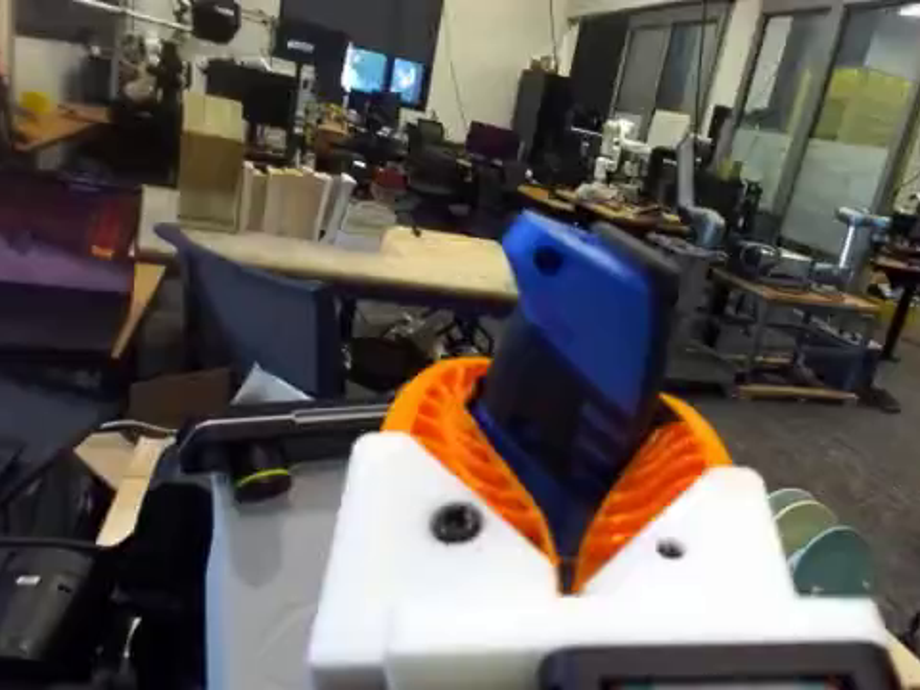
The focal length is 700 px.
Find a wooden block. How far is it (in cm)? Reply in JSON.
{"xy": [213, 125], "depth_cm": 187.6}
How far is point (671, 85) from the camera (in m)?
6.04
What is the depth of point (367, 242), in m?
2.05
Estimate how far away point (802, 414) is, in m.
3.95
